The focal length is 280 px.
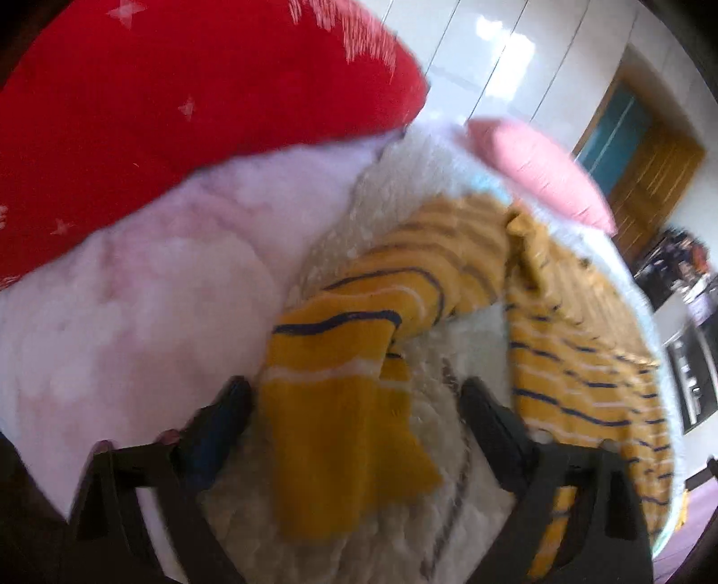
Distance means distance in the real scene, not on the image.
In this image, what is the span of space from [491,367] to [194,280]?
7.55 inches

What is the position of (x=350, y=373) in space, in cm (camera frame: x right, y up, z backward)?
(-0.2, -2.7, -9.9)

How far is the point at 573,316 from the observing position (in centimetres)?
23.2

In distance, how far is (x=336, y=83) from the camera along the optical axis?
0.214m

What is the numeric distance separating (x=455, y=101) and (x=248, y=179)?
2.077m

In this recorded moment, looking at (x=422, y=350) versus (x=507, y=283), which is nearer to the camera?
(x=422, y=350)

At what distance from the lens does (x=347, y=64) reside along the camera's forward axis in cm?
20.1

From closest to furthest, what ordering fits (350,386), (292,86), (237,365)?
(350,386), (237,365), (292,86)

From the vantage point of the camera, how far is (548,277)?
0.246 meters

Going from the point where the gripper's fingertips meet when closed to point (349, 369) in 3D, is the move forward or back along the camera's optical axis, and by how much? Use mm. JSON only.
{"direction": "back", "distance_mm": 31}

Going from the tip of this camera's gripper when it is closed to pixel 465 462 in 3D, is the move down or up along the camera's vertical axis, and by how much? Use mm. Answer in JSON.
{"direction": "down", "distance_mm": 49}

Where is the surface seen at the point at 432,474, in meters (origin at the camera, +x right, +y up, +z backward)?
(0.034, -0.079, -0.102)

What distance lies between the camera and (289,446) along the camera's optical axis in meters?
0.086

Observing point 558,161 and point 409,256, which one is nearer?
point 409,256

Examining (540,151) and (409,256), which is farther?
(540,151)

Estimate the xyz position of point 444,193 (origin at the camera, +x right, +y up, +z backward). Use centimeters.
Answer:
(10.8, 12.9, -31.0)

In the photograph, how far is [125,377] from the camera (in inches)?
3.64

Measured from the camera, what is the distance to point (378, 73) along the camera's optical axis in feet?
0.780

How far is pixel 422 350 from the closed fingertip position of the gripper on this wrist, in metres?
0.044

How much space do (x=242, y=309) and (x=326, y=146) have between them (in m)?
0.253

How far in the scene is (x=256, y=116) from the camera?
0.629ft

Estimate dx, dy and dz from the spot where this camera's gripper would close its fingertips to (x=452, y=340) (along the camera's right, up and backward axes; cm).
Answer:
(6.1, 0.9, -3.4)

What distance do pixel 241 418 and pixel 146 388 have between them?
5.2cm

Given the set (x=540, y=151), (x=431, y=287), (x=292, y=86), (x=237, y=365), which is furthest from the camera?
(x=540, y=151)

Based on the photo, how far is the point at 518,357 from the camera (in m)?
0.170

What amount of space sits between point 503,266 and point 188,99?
281 mm

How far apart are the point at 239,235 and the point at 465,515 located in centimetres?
21.3
